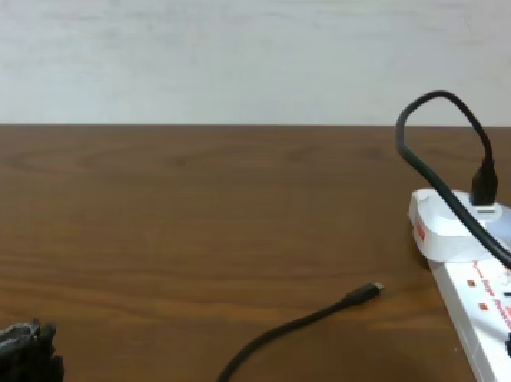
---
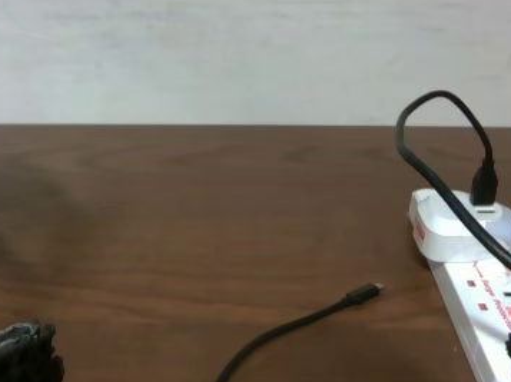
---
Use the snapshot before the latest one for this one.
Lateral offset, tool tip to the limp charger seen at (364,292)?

right 6.5 centimetres

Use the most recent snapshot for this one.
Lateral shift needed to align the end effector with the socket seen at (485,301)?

right 13.9 centimetres

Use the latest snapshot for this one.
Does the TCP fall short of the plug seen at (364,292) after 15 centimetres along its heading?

yes

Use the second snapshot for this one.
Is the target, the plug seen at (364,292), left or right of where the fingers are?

right

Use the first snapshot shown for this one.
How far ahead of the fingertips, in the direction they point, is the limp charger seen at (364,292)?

20.7 centimetres

